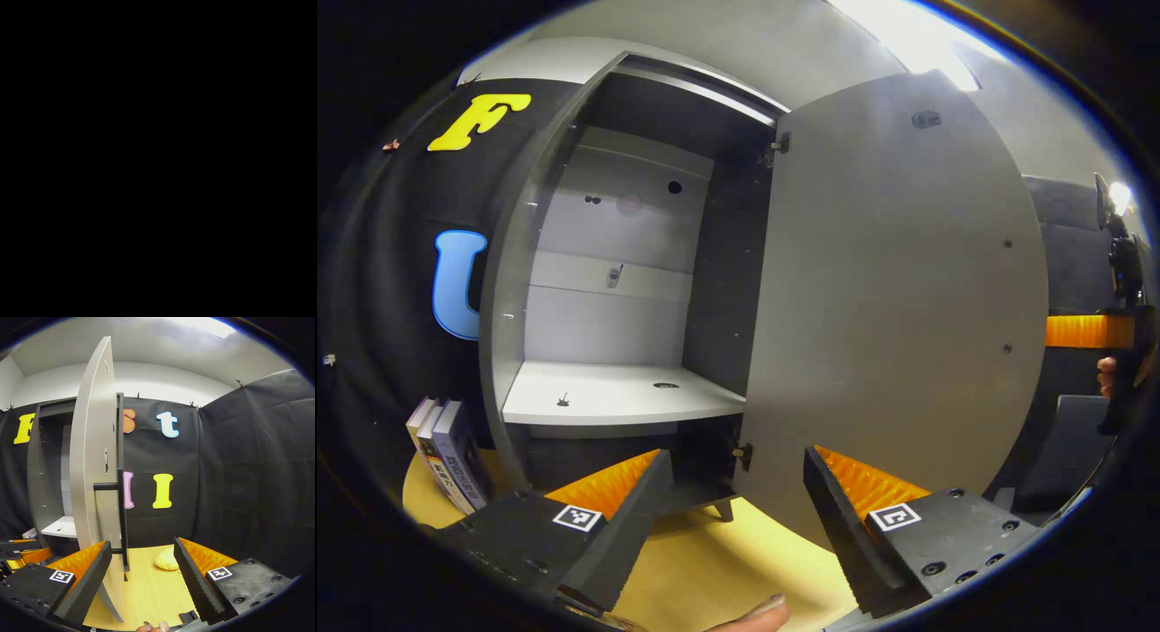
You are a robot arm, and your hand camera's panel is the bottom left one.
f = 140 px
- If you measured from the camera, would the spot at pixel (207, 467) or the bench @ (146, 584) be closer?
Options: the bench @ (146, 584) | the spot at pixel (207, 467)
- the bench @ (146, 584)
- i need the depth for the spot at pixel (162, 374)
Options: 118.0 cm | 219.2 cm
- 118.0 cm
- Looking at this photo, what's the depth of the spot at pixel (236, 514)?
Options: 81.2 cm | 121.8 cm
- 81.2 cm
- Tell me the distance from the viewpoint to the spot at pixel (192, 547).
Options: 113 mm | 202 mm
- 113 mm
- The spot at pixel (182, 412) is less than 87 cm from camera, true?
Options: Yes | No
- No
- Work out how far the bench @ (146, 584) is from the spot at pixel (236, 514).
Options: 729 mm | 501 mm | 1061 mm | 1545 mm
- 729 mm
